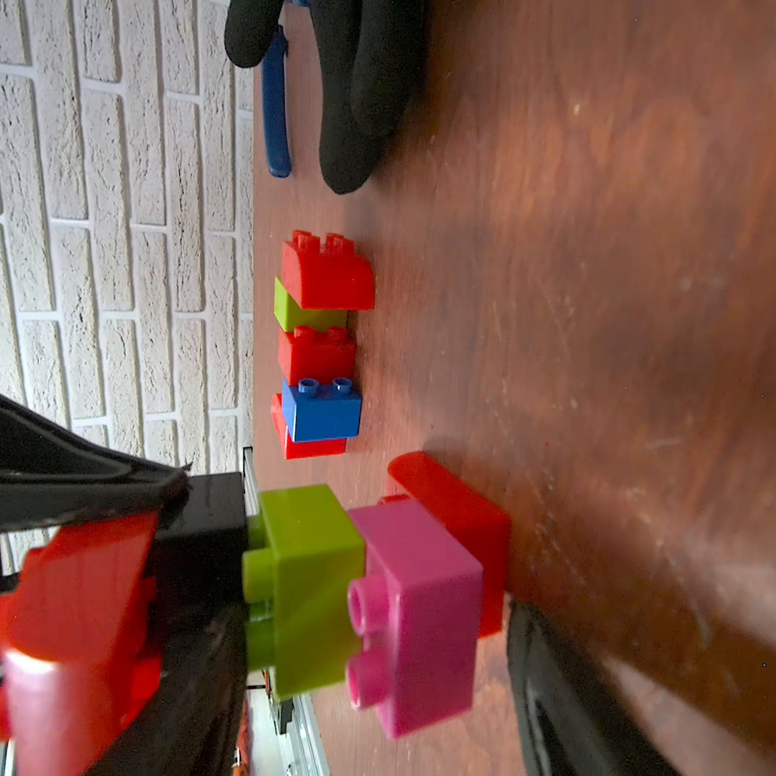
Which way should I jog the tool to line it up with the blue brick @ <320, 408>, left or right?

left

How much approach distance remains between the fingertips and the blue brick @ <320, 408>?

around 107 millimeters

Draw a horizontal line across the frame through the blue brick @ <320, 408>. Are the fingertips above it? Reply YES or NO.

NO

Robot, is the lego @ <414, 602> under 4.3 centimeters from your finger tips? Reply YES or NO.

YES

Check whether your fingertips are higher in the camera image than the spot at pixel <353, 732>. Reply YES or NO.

YES

